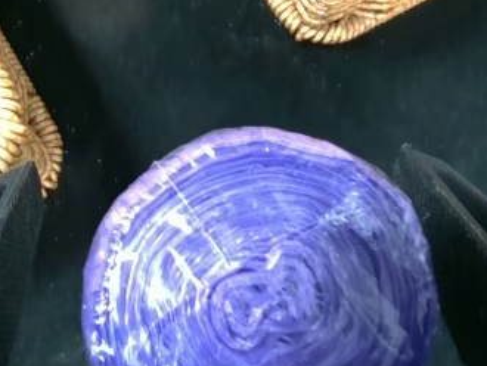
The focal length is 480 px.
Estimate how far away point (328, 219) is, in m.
0.084
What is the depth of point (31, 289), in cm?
19.2
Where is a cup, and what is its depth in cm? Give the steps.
Pixel: (260, 282)
Edges: (82, 288), (434, 284)
Size in pixels = √((434 − 82)² + (288 − 284)²) = 352 px
Physical size ≈ 6.3 cm
Depth = focal length × physical size ÷ size in pixels = 480 × 6.3 ÷ 352 = 8.6 cm
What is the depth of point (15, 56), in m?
0.188
